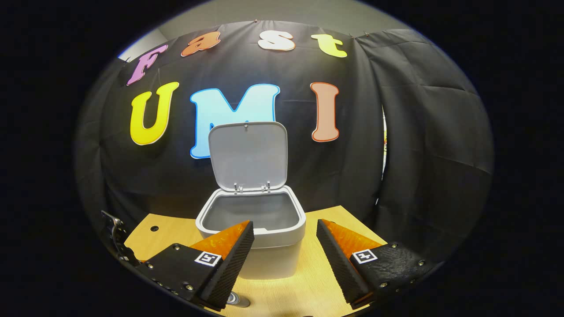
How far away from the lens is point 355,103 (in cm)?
61.3

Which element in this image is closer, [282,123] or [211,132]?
[211,132]

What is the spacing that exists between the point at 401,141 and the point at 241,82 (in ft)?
2.634

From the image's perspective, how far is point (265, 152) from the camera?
35.1cm

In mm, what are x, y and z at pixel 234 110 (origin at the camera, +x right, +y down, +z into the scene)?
(-184, -228, 487)

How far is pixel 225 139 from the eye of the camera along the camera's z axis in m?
0.323

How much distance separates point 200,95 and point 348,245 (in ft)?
2.136

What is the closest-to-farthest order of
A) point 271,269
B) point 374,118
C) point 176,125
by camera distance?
point 271,269 → point 176,125 → point 374,118

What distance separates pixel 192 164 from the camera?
0.500 meters

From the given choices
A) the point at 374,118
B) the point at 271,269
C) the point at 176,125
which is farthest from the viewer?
the point at 374,118

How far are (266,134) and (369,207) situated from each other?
2.686 ft

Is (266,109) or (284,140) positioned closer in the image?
(284,140)

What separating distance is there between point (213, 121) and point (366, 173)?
2.623ft

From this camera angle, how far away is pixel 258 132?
329mm

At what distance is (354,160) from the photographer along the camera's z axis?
67.4cm

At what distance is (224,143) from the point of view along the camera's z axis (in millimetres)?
327

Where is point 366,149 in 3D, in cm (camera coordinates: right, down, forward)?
(45.1, -7.7, 66.2)

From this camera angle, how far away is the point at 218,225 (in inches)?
13.10

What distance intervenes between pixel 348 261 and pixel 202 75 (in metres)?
0.744

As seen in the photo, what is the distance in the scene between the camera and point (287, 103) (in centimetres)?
53.5

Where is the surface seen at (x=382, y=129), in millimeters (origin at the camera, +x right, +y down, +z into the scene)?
(546, -204, 613)

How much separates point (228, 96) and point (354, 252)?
0.612m

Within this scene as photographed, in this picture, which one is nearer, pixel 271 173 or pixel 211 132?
pixel 211 132
